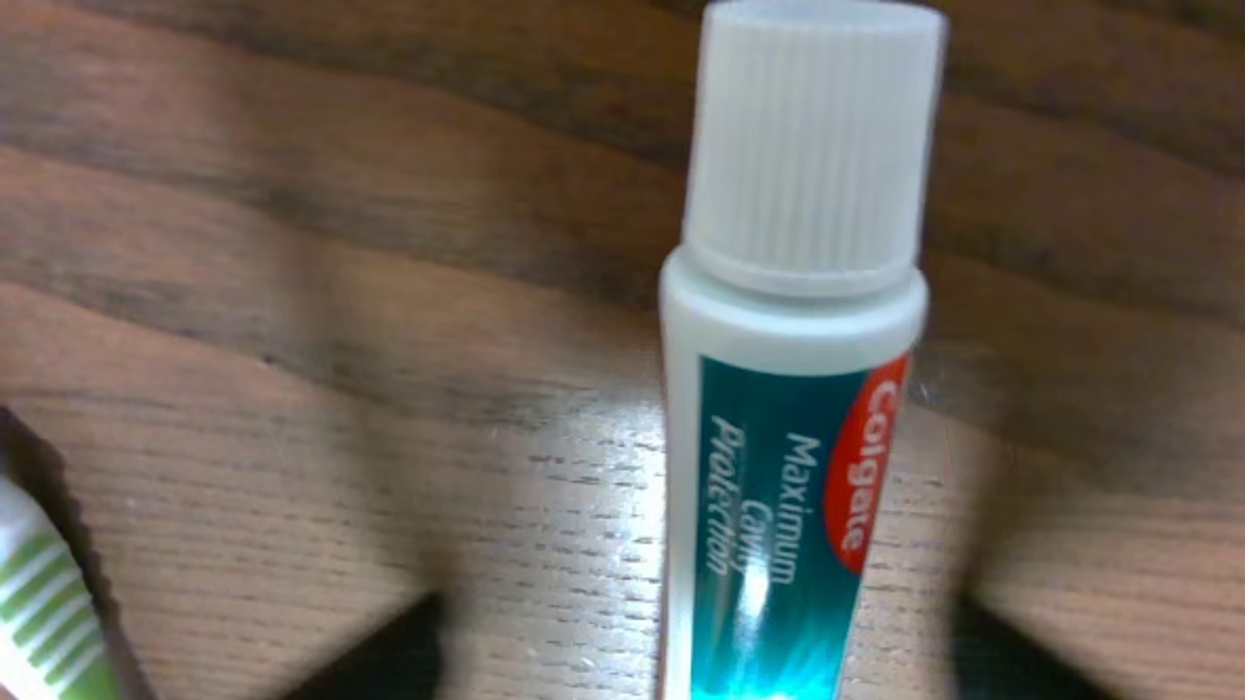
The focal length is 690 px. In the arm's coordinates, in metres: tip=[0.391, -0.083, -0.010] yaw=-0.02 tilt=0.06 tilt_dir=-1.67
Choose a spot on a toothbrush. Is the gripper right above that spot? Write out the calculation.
Toothbrush: at (57, 677)
Going straight down, the gripper lands at: (672, 615)
Gap right in the image ≈ -0.083 m
Gap up in the image ≈ -0.006 m
Image right, in the arm's axes = (cos(yaw), sin(yaw)) = (cos(-0.02), sin(-0.02)) = (1.000, -0.020)
Image up, in the arm's axes = (-sin(yaw), cos(yaw)) = (0.020, 1.000)
Move = gap right × image right + gap up × image up = -0.083 × (1.000, -0.020) + (-0.006) × (0.020, 1.000) = (-0.083, -0.004) m
Goal = tip + move = (0.391, -0.083) + (-0.083, -0.004) = (0.308, -0.087) m
Length of the move = √((-0.083)² + (-0.004)²) = 0.083 m
Lined up (within 0.02 m)? 0.083 ≥ 0.02, so no
